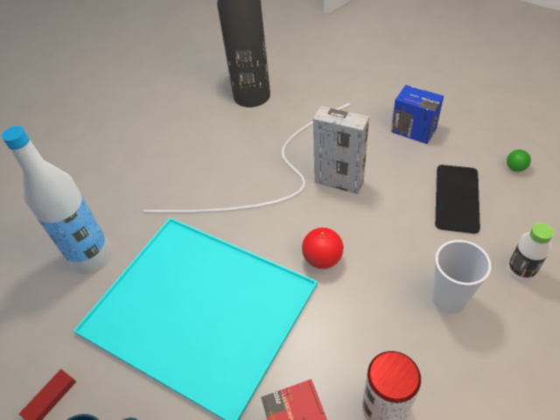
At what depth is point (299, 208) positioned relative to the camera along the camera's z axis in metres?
0.963

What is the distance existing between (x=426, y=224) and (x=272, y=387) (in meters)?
0.400

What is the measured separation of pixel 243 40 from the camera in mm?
1029

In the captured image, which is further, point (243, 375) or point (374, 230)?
point (374, 230)

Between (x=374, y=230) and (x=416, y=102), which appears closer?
(x=374, y=230)

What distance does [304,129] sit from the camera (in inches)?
43.36

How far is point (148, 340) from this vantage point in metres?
0.808

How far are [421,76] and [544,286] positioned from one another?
0.579 meters

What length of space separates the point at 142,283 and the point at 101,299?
0.071 m

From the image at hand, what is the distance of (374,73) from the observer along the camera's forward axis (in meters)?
1.211

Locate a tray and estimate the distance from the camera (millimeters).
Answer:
(199, 317), 828 millimeters

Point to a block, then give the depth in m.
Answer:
[48,396], 0.750 m

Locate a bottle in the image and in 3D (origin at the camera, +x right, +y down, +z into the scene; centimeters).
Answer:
(59,206), at (-33.4, -0.5, 76.7)

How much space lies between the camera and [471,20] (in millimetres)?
1323

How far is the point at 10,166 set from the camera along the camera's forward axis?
1093 millimetres

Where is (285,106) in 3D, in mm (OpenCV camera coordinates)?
(13, -236, 1156)

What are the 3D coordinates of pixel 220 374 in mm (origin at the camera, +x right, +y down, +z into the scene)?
(-90, 249, 765)

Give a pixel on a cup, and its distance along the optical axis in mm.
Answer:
(459,269), 801 mm

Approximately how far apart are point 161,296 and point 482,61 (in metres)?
0.917

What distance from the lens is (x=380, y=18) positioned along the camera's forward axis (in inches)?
53.50

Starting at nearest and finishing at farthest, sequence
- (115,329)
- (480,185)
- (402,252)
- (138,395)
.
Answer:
(138,395)
(115,329)
(402,252)
(480,185)
